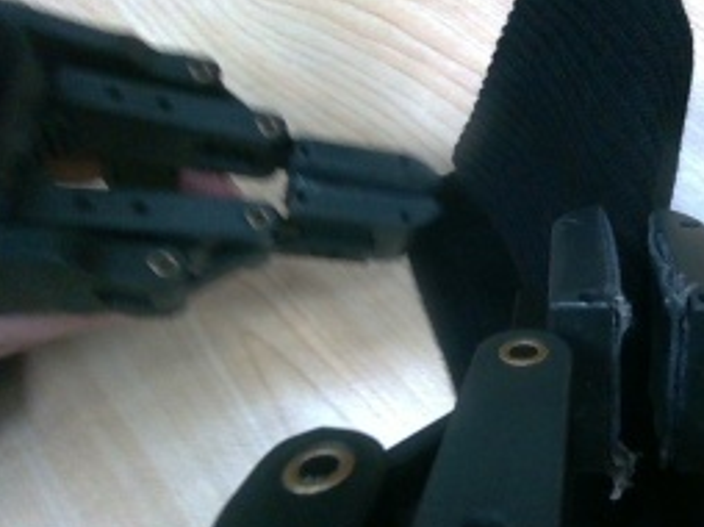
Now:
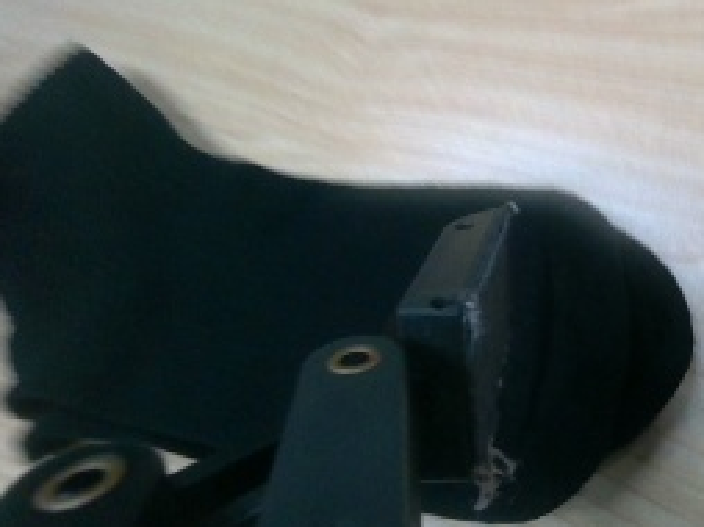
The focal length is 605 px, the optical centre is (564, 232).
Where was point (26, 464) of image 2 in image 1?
out of view
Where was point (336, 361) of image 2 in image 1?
on the gripper
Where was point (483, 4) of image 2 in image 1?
out of view
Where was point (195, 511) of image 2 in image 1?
on the gripper
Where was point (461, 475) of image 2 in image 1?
on the gripper
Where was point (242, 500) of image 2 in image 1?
on the gripper
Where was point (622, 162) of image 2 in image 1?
out of view
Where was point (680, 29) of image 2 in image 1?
out of view
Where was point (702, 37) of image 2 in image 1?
out of view
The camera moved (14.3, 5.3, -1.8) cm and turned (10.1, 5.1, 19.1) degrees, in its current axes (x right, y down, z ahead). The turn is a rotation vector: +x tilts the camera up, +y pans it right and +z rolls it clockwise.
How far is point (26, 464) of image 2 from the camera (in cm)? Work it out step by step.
Same point in image 1: out of view, so can't triangulate
Depth ≈ 16.8 cm
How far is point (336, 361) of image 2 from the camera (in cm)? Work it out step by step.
Same point in image 1: it moves with the camera, so can't triangulate
Depth ≈ 6.9 cm
